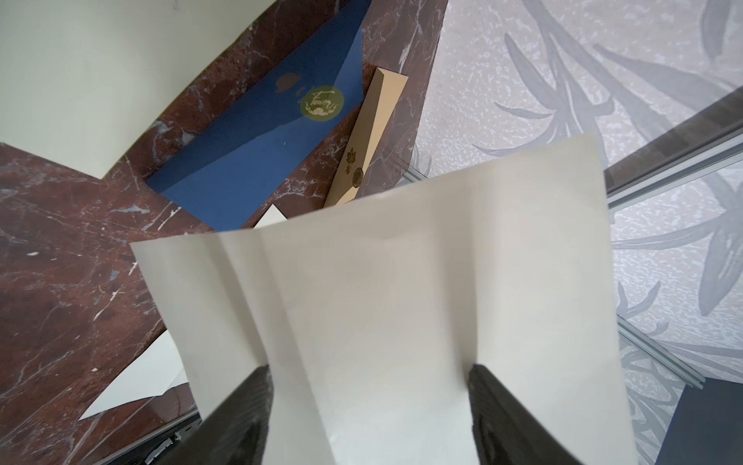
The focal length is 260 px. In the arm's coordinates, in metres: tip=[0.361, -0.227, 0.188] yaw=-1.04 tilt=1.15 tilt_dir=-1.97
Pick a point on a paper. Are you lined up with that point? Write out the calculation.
Paper: pixel (99, 62)
Where the gripper would land, going straight down: (76, 123)
Error right in the image ≈ 0.027 m
Error up in the image ≈ 0.012 m
Image right, in the arm's axes = (cos(yaw), sin(yaw)) = (cos(-1.04), sin(-1.04)) = (0.506, -0.862)
Image up, in the arm's axes = (-sin(yaw), cos(yaw)) = (0.862, 0.506)
Move = error right × image right + error up × image up = 0.027 × (0.506, -0.862) + 0.012 × (0.862, 0.506) = (0.024, -0.017) m
Target = tip + move = (0.361, -0.227) + (0.024, -0.017) = (0.385, -0.244) m
Length of the move = √(0.024² + (-0.017)²) = 0.029 m
Lined up (within 0.02 m)? 0.029 ≥ 0.02, so no
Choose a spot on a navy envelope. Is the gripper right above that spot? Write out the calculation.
Navy envelope: pixel (215, 191)
Where the gripper would land, going straight down: (76, 123)
Error right in the image ≈ 0.015 m
Error up in the image ≈ -0.096 m
Image right, in the arm's axes = (cos(yaw), sin(yaw)) = (cos(-1.04), sin(-1.04)) = (0.506, -0.862)
Image up, in the arm's axes = (-sin(yaw), cos(yaw)) = (0.862, 0.506)
Move = error right × image right + error up × image up = 0.015 × (0.506, -0.862) + (-0.096) × (0.862, 0.506) = (-0.075, -0.062) m
Target = tip + move = (0.361, -0.227) + (-0.075, -0.062) = (0.286, -0.289) m
Length of the move = √((-0.075)² + (-0.062)²) = 0.097 m
Lined up (within 0.02 m)? 0.097 ≥ 0.02, so no
